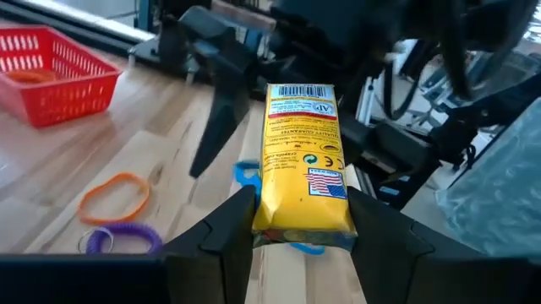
[request] What gripper opening do I need for the yellow rectangular crayon box? Give it in mm. Answer in a sentence.
[reply] The yellow rectangular crayon box is approximately 31 mm in width.
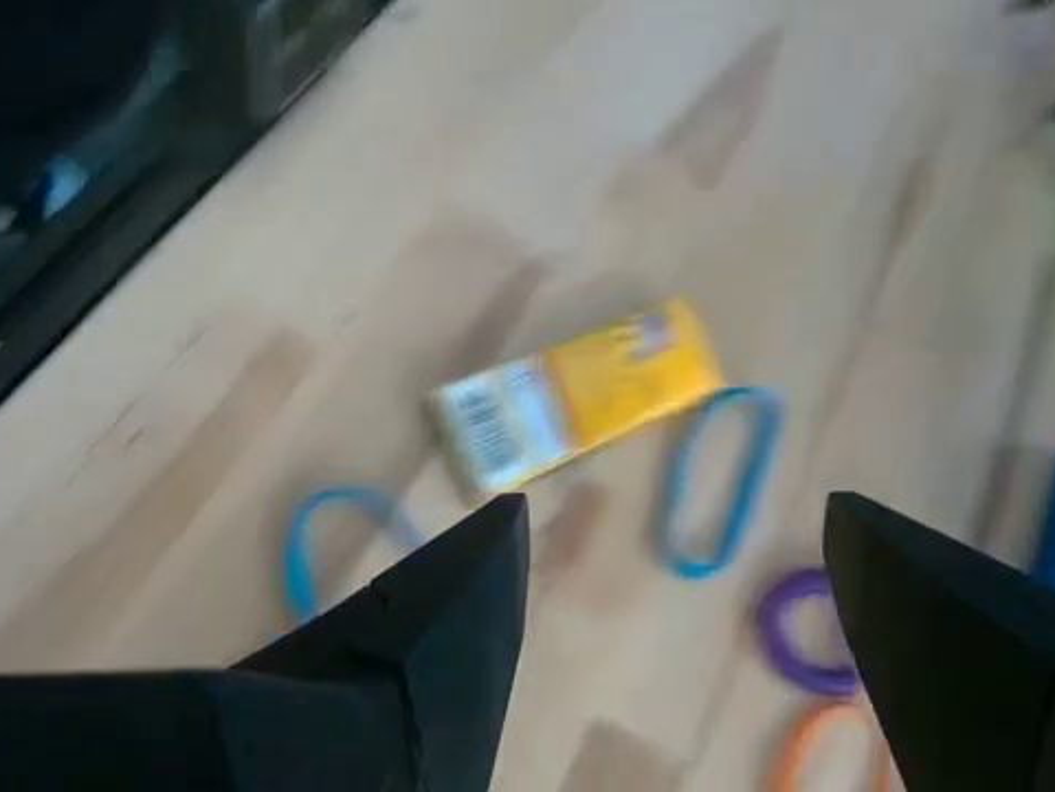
[request] What gripper opening do I need for the small yellow box? Give it in mm. Answer in a sentence.
[reply] The small yellow box is approximately 34 mm in width.
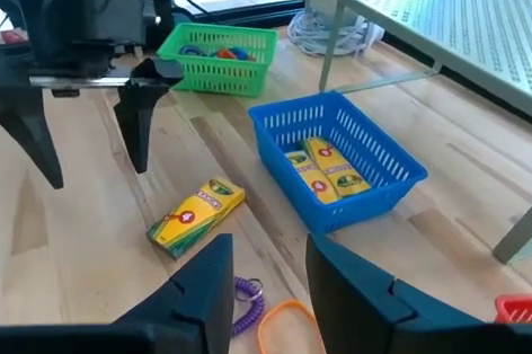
[request] What gripper opening do I need for the yellow box at x=193, y=219? Give it in mm. Answer in a sentence.
[reply] The yellow box at x=193, y=219 is approximately 38 mm in width.
